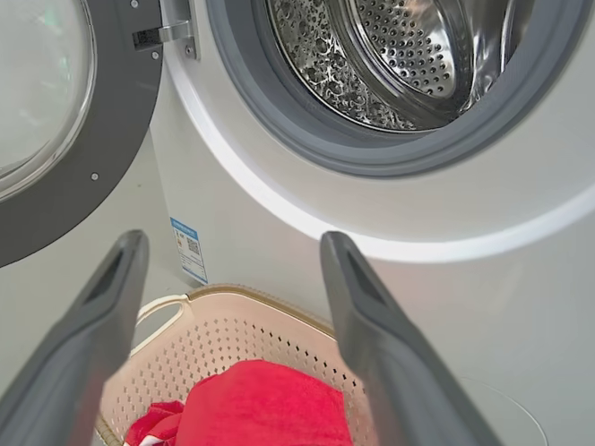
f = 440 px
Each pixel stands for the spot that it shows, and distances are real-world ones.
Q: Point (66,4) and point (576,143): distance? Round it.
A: ~0.37 metres
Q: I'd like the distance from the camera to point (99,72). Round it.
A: ~0.39 metres
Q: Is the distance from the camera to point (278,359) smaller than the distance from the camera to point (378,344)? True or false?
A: False
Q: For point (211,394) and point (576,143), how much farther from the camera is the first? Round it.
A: ~0.14 metres
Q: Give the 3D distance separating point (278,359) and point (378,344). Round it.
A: ~0.45 metres
